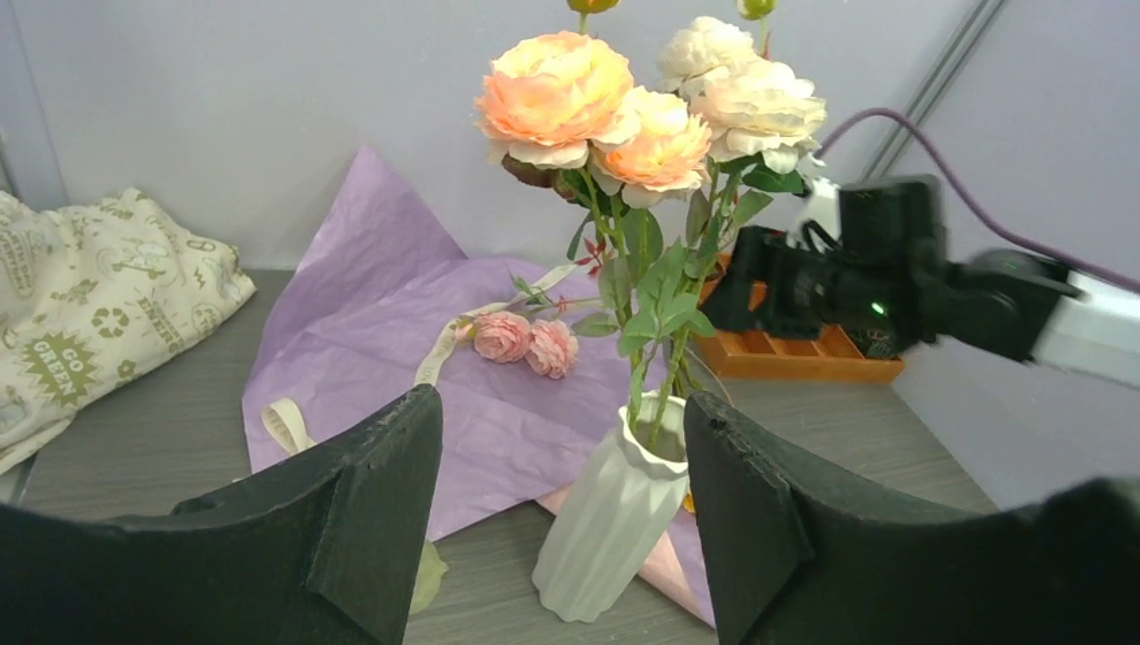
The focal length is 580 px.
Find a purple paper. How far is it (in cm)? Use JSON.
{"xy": [386, 281], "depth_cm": 76.0}
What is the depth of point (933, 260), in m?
0.41
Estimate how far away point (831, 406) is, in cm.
86.6
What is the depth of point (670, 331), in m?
0.35
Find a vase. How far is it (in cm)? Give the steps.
Location: (627, 491)
Endpoints: (576, 480), (661, 534)
Apparent size = √((661 − 576)² + (534 − 480)²) = 101 px
Physical size ≈ 7.4 cm
Depth = focal length × physical size ÷ apparent size = 580 × 7.4 ÷ 101 = 42.5 cm
